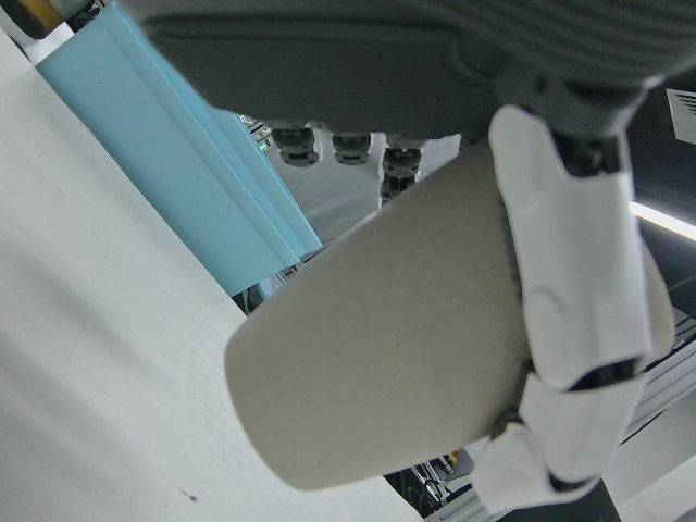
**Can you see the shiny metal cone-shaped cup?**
no

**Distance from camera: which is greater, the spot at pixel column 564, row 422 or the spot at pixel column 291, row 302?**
the spot at pixel column 291, row 302

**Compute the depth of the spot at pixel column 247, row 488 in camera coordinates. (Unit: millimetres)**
328 millimeters

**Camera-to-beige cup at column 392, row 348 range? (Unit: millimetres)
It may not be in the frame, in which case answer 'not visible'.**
108 millimeters

